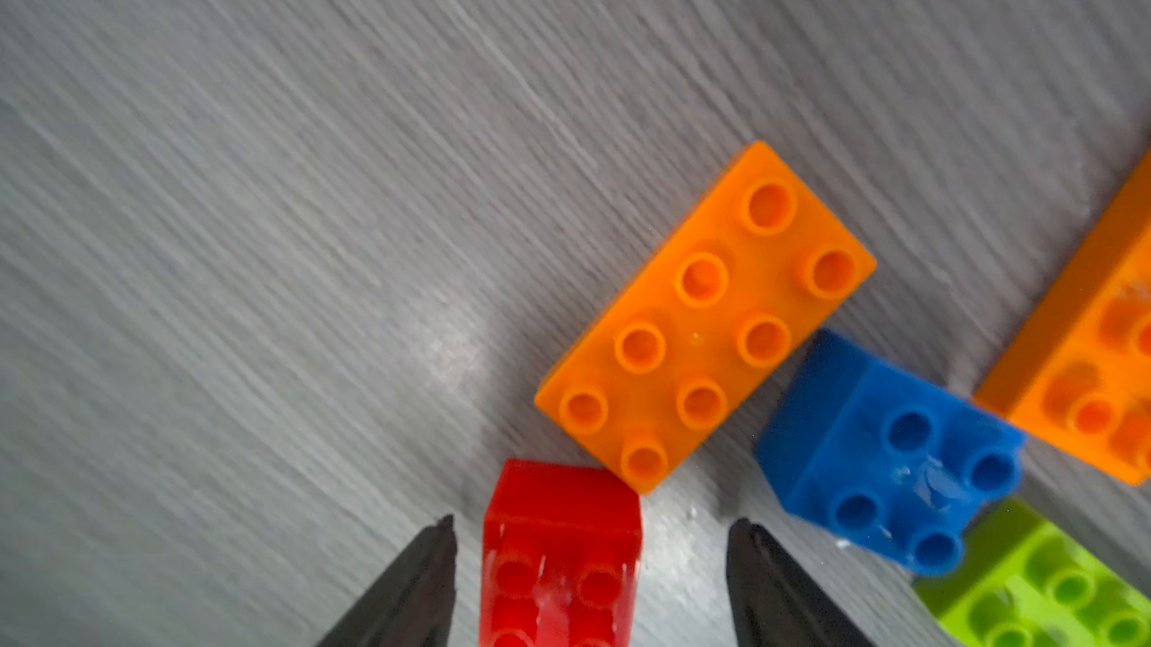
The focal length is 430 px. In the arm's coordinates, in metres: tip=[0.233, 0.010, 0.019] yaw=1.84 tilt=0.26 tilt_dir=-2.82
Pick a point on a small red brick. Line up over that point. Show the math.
Small red brick: at (559, 572)
Going straight down, the gripper lands at: (583, 552)
Gap right in the picture ≈ -0.005 m
Gap up in the picture ≈ 0.005 m (measured in the arm's xy plane; from this camera angle, the point appears below the landing spot)
Picture right, in the arm's axes = (cos(yaw), sin(yaw)) = (cos(1.84), sin(1.84)) = (-0.266, 0.964)
Picture up, in the arm's axes = (-sin(yaw), cos(yaw)) = (-0.964, -0.266)
Move = gap right * picture right + gap up * picture up = -0.005 * (-0.266, 0.964) + 0.005 * (-0.964, -0.266) = (-0.003, -0.006) m
Goal = tip + move = (0.233, 0.010) + (-0.003, -0.006) = (0.230, 0.004) m
Distance to move = sqrt((-0.003)^2 + (-0.006)^2) = 0.007 m
Lined up to begin with (within 0.02 m)? 0.007 < 0.02, so yes
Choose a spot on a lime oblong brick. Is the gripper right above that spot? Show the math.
Lime oblong brick: at (1055, 619)
Going straight down, the gripper lands at: (583, 552)
Gap right in the picture ≈ 0.101 m
Gap up in the picture ≈ -0.010 m
Picture right, in the arm's axes = (cos(yaw), sin(yaw)) = (cos(1.84), sin(1.84)) = (-0.266, 0.964)
Picture up, in the arm's axes = (-sin(yaw), cos(yaw)) = (-0.964, -0.266)
Move = gap right * picture right + gap up * picture up = 0.101 * (-0.266, 0.964) + (-0.010) * (-0.964, -0.266) = (-0.017, 0.100) m
Goal = tip + move = (0.233, 0.010) + (-0.017, 0.100) = (0.216, 0.110) m
Distance to move = sqrt((-0.017)^2 + 0.100^2) = 0.101 m
Lined up (within 0.02 m)? 0.101 >= 0.02, so no
